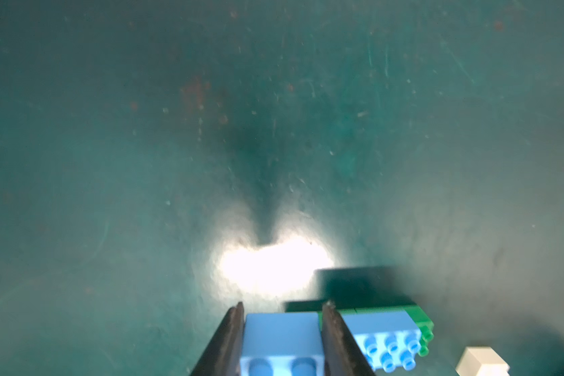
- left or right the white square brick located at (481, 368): Right.
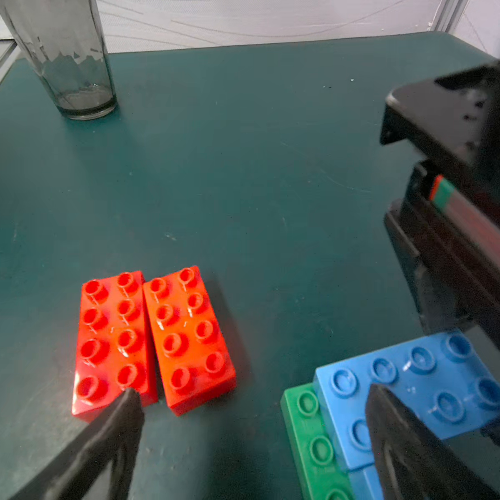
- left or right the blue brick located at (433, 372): Right.
